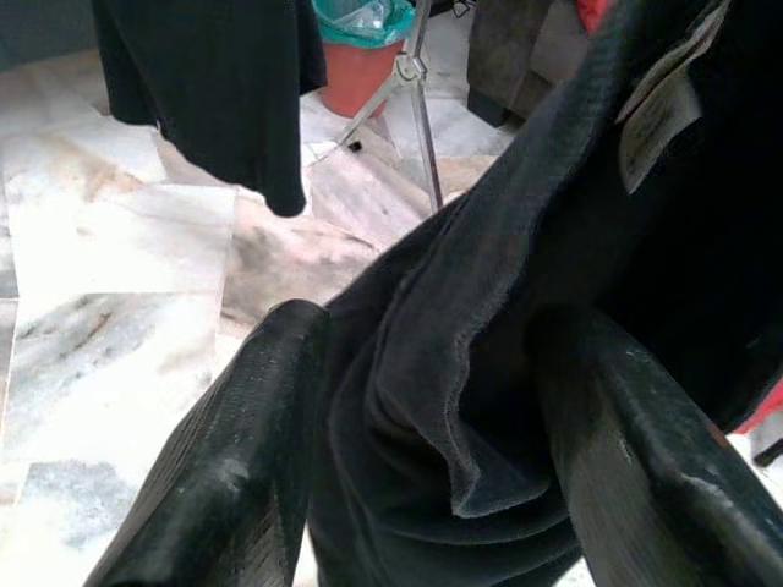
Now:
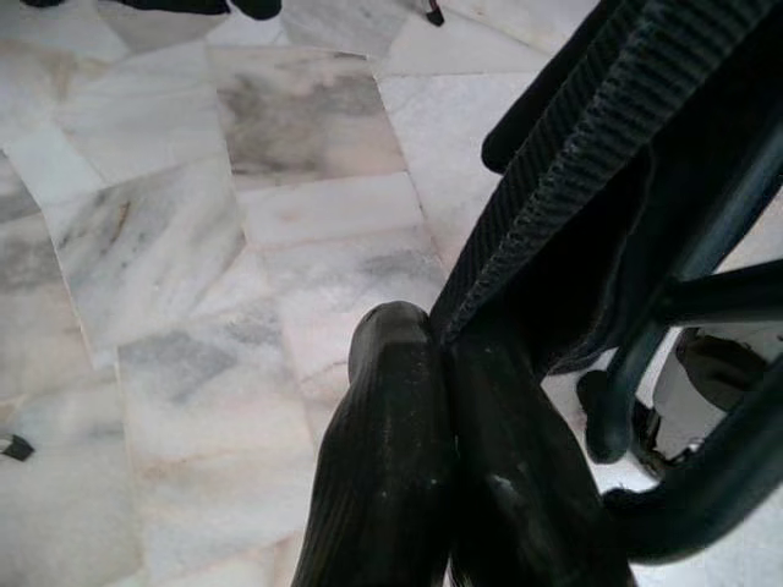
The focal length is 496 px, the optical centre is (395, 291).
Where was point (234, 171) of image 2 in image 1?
[222, 314]
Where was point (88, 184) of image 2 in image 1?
[77, 284]
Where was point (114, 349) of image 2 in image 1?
[27, 465]
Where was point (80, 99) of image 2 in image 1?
[104, 206]
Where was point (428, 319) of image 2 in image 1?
on the gripper
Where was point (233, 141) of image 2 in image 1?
[231, 284]
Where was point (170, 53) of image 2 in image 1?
[203, 191]
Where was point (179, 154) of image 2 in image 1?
[176, 282]
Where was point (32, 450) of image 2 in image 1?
out of view
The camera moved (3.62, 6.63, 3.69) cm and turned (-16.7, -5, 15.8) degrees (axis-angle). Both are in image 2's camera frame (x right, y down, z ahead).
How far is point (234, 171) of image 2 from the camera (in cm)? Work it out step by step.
Same point in image 1: (222, 314)
Lens distortion: small
Corrected for the turn = (222, 314) rotated by (16.7, 5, -15.8) degrees = (259, 211)
Shift in y = 211 - 171 = 40 px
Pixels from centre = 211 - 291 = -80 px
Depth = (focal length * move down - pixels from centre * move ahead) / shift = (496 * 6.63 - (-80) * 3.69) / 40 = (3288.48 - (-295.2)) / 40 = 3583.68 / 40 = 89.6 cm
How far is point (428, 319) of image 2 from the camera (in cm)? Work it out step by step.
Same point in image 1: it moves with the camera, so can't triangulate
Depth by eye: about 8.0 cm
